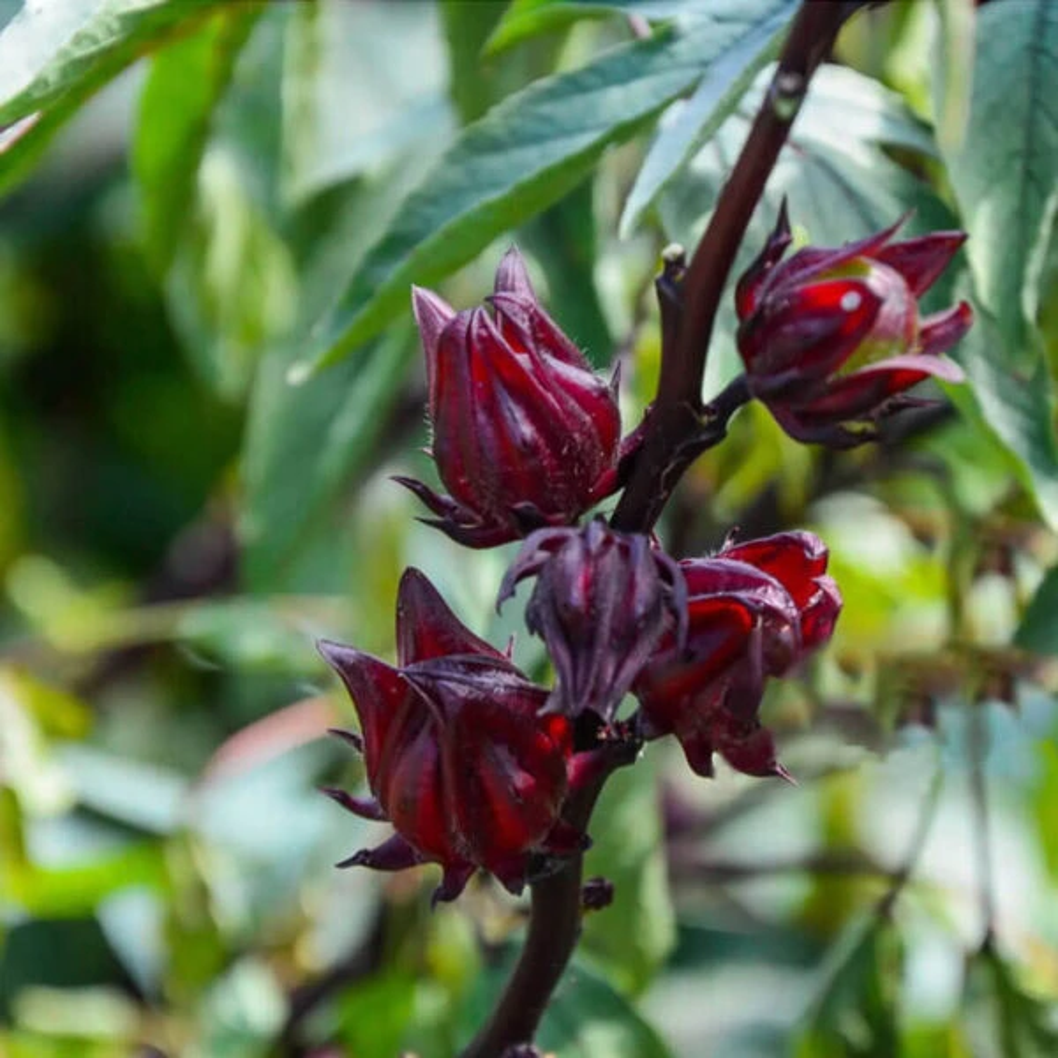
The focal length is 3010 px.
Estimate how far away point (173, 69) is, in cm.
64.3
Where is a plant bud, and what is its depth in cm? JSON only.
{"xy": [737, 648], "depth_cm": 43.9}
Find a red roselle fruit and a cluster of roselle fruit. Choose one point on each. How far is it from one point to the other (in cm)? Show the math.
Red roselle fruit: pixel (454, 750), depth: about 44.4 cm
Cluster of roselle fruit: pixel (607, 581), depth: about 42.4 cm
Gap in the image plane: about 3.4 cm
Depth gap = 44.4 - 42.4 = 2.0 cm
Straight-line distance = sqrt(gap in the image plane^2 + depth gap^2) = sqrt(3.4^2 + 2.0^2) = 3.9 cm
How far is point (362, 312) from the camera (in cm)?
52.2
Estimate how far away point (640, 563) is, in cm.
42.7
